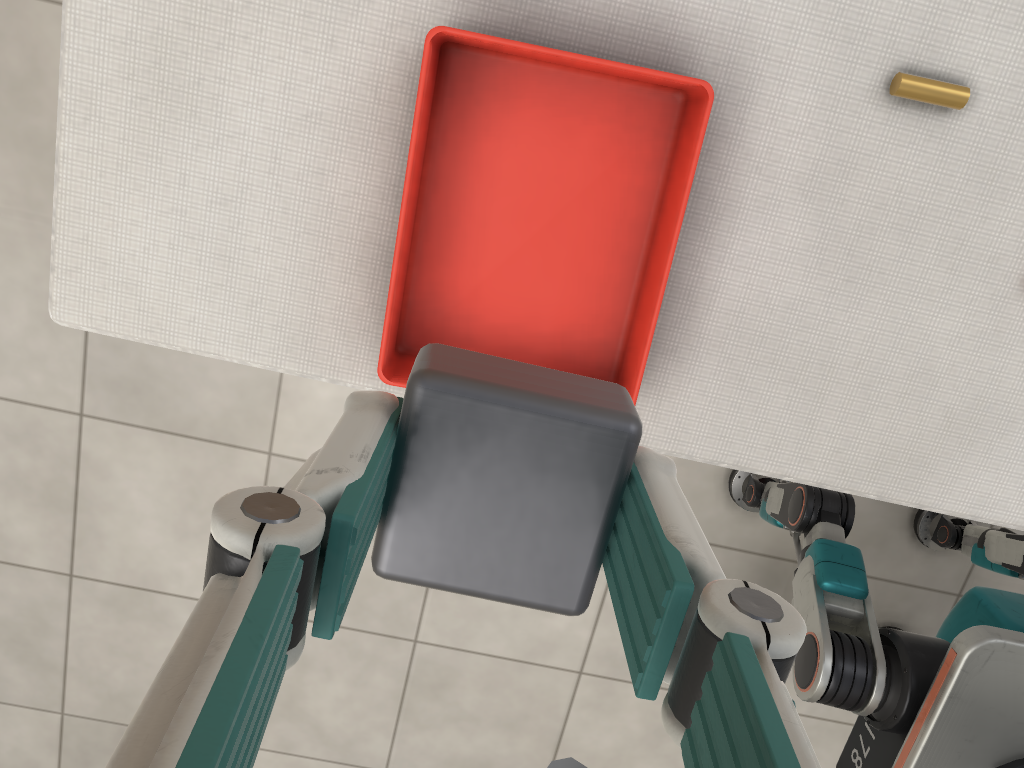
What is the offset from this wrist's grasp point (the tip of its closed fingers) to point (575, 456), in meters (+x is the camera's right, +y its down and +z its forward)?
(0.015, -0.011, -0.005)

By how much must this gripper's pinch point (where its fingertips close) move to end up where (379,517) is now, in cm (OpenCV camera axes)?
(-2.6, 0.3, 0.0)

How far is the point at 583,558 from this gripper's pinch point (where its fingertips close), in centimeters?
2.1

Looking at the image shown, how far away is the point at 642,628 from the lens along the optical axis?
141 millimetres

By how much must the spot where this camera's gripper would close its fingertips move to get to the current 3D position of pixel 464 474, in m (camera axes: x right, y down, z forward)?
(-0.008, -0.007, -0.004)

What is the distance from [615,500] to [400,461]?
4.6 cm

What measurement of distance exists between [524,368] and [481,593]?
0.165ft

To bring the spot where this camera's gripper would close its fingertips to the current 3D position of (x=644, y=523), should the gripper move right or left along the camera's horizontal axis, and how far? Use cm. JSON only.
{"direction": "right", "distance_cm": 2.7}

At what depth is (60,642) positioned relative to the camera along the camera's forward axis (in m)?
1.422

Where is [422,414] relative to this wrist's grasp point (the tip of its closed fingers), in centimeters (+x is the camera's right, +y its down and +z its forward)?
(-1.6, -1.9, -0.8)

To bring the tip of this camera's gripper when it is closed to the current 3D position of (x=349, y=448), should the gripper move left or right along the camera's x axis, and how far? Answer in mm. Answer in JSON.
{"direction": "left", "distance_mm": 28}

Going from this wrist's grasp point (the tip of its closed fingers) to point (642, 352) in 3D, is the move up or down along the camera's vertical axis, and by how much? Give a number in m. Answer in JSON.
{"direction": "up", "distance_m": 0.042}

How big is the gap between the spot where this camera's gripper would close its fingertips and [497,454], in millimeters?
12

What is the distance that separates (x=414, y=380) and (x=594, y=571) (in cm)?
5.7

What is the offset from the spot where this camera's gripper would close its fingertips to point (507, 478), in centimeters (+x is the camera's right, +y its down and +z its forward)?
(0.1, -0.6, -0.4)

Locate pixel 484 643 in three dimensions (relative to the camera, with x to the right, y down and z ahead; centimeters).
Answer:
(-4.9, 45.9, 142.4)

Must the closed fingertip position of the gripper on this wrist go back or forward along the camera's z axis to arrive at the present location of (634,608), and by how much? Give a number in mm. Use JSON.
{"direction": "back", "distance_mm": 23}

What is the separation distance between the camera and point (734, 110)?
0.439 metres

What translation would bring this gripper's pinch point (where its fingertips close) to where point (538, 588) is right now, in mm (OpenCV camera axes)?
(8, 19, 5)

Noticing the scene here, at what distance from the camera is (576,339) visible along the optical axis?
18.73 inches
